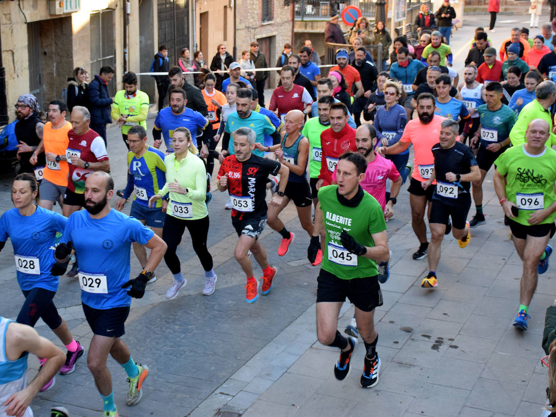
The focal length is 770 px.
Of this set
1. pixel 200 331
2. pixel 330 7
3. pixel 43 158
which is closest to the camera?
pixel 200 331

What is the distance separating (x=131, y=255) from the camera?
952cm

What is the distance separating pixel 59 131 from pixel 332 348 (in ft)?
13.8

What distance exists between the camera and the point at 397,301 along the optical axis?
25.9 ft

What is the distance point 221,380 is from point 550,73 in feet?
36.1

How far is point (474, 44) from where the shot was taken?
56.2 ft

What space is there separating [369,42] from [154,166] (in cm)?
1715

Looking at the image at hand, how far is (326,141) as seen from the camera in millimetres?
8606

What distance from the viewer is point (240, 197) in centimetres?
770

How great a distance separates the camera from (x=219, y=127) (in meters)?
11.6

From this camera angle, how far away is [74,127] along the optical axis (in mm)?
8350

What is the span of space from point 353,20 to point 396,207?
41.5 ft

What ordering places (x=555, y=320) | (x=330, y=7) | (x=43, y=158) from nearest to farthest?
(x=555, y=320)
(x=43, y=158)
(x=330, y=7)

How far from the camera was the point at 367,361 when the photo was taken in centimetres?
606

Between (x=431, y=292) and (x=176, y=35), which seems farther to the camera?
(x=176, y=35)

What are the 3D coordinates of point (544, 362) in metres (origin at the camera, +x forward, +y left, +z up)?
(4.48, -1.54, -0.89)

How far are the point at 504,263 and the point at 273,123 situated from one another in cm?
331

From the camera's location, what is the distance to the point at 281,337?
707 cm

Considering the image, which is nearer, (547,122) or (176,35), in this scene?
(547,122)

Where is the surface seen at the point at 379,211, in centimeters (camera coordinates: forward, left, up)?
(571, -75, -2)

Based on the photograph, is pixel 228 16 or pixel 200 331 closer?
pixel 200 331

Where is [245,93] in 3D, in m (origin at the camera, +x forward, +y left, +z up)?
(9.36, 0.40, 1.41)

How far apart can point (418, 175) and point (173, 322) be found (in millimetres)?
3212
